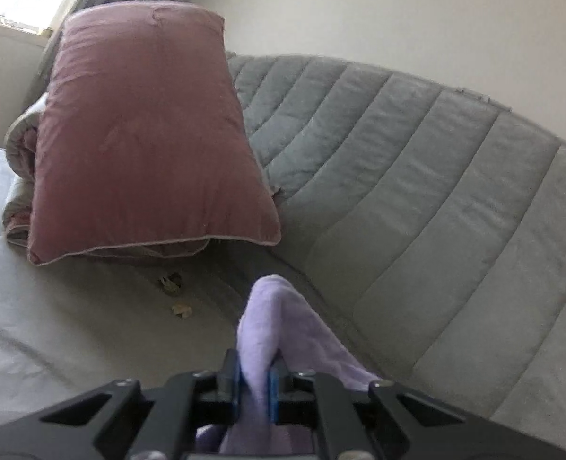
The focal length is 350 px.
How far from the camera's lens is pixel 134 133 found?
0.474 m

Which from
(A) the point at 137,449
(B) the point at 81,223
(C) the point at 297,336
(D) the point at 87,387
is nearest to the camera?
(A) the point at 137,449

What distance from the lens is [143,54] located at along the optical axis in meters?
0.531

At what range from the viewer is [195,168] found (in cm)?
49.4

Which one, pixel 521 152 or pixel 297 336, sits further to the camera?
pixel 521 152

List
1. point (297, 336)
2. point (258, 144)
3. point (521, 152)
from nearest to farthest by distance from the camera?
point (297, 336) < point (521, 152) < point (258, 144)

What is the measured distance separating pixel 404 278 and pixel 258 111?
658mm

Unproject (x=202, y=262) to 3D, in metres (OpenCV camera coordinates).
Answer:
(-0.184, 0.074, 0.789)

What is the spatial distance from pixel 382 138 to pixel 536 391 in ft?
1.807

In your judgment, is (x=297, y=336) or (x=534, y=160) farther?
(x=534, y=160)

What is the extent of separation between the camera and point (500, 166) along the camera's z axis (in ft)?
1.777

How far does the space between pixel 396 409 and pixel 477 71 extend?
2.746ft

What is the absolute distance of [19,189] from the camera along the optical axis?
1.818ft

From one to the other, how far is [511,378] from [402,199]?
363 mm

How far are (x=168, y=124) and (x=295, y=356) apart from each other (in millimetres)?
457

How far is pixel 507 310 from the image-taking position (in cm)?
44.5

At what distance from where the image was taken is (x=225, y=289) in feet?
2.417

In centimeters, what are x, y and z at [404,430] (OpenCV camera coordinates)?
(2.7, 4.2, 6.4)

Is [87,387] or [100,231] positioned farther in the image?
[100,231]

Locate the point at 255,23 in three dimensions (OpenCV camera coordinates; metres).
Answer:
(-0.096, -0.861, 1.288)

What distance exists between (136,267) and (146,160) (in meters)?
0.293

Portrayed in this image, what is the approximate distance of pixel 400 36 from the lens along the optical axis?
0.818 metres

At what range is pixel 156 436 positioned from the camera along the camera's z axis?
61mm
